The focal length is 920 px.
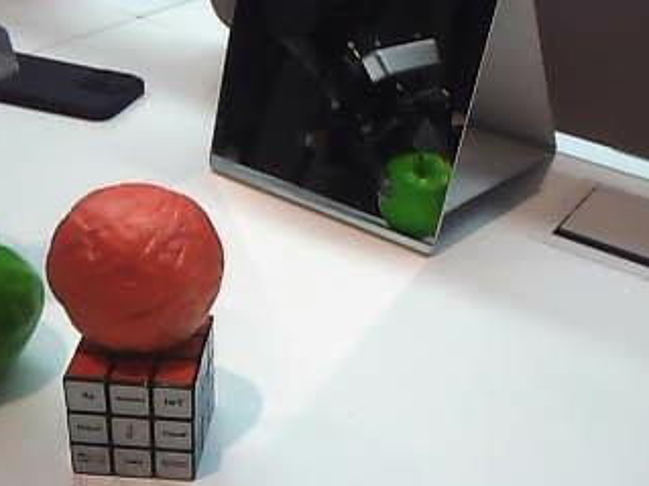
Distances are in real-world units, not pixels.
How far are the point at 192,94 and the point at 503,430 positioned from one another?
1.555 feet

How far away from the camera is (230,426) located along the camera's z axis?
0.475 meters

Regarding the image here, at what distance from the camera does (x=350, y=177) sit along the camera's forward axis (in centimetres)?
65.3

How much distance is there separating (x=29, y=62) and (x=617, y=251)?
531mm

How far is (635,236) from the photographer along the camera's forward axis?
2.197 ft

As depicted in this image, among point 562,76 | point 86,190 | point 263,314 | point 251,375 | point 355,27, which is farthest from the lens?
point 562,76

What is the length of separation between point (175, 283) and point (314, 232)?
0.257 m

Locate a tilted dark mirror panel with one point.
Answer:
[363,35]

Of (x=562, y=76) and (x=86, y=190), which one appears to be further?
(x=562, y=76)

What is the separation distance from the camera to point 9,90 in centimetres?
79.4

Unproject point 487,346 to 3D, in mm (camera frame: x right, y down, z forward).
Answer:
(97, 62, 544)

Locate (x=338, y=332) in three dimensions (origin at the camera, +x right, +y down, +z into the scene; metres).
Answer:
(0.008, 0.053, 0.548)

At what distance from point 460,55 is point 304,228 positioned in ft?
0.520

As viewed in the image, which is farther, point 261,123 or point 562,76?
point 562,76

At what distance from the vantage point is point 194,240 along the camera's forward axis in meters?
0.404

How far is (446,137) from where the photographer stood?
61.1 centimetres

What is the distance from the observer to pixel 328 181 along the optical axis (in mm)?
664

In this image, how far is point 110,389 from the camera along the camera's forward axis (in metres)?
0.411
